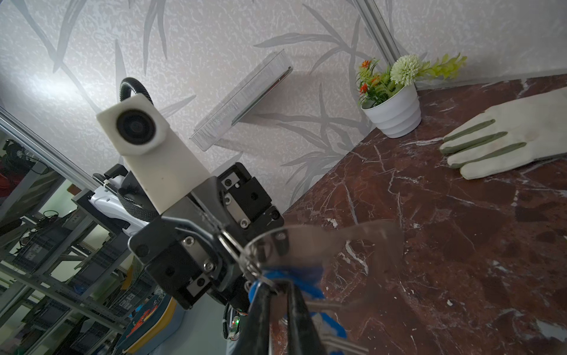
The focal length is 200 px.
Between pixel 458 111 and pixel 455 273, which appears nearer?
pixel 455 273

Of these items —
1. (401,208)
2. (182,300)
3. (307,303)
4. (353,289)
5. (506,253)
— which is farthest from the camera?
(401,208)

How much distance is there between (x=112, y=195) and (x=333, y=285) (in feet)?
1.391

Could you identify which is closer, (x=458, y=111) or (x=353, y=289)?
(x=353, y=289)

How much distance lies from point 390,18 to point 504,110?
42.6 centimetres

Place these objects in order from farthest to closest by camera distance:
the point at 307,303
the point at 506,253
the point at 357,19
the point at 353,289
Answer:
the point at 357,19 → the point at 353,289 → the point at 506,253 → the point at 307,303

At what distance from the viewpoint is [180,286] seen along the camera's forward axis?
15.2cm

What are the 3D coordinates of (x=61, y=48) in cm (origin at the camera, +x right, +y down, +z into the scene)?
(-60.5, -34.2, 55.7)

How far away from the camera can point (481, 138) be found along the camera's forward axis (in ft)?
1.159

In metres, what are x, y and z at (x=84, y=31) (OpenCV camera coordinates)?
(-0.536, -0.382, 0.554)

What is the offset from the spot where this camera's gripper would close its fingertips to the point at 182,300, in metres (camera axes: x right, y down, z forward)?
(-0.072, 0.035, 0.054)

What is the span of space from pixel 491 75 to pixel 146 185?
0.749 metres

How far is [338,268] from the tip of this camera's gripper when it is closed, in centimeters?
35.3

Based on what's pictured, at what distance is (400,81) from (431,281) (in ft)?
1.297

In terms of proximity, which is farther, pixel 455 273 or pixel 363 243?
pixel 363 243

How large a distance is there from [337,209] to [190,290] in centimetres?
44.1

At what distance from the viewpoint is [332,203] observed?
0.565m

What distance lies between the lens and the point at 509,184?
0.296m

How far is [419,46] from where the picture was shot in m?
0.591

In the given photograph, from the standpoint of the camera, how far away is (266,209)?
0.595 feet

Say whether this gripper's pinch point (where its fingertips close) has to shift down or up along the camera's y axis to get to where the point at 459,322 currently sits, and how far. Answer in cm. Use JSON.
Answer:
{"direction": "down", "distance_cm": 10.8}

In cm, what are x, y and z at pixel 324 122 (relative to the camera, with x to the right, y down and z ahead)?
(17.1, -19.2, 72.6)

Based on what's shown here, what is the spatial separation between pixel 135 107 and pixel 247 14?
0.621 m

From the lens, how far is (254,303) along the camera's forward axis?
7.9 cm

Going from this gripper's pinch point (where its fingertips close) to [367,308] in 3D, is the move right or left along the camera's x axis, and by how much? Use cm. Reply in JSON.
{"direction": "right", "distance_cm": 14.3}

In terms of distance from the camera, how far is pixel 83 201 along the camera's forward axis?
33.8cm

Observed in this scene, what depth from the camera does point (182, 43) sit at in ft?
1.956
